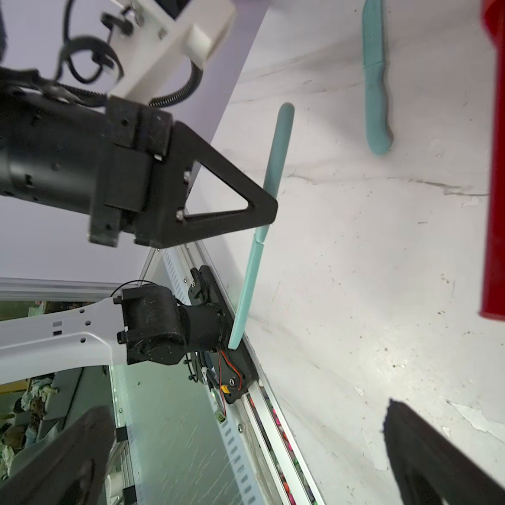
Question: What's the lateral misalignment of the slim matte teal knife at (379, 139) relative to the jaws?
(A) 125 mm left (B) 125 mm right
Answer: B

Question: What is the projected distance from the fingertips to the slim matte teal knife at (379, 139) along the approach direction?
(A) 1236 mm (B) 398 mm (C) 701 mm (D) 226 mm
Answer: D

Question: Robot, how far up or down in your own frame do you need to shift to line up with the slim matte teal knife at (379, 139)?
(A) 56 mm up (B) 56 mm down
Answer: A

